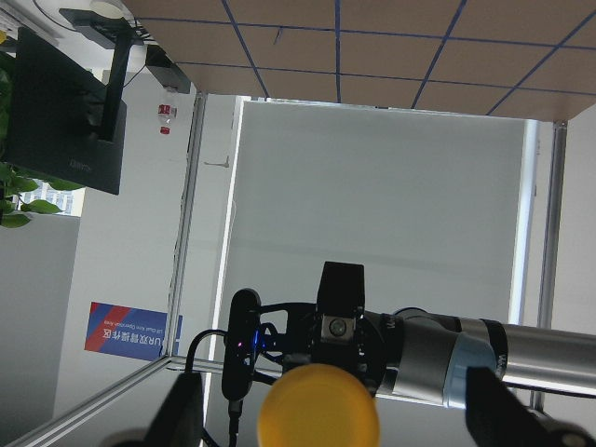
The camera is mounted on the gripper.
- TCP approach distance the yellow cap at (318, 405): 12 mm.
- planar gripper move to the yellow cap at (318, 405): 5 mm left and 17 mm down.
